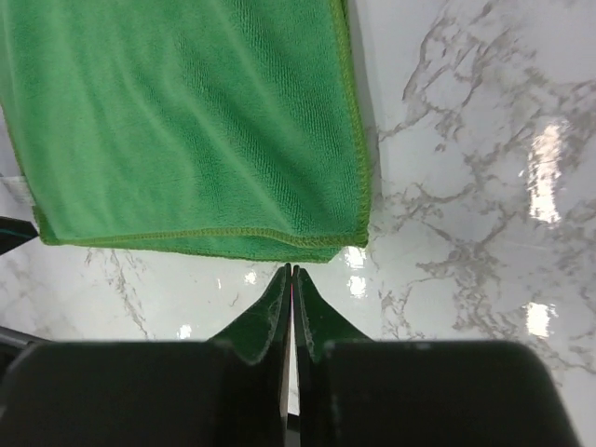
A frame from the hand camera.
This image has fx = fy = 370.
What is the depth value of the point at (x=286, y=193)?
7.0 inches
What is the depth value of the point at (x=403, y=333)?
7.4 inches
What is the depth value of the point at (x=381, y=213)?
6.9 inches
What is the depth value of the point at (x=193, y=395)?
1.3 inches
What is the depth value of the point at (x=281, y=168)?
7.0 inches
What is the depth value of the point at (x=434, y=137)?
6.1 inches
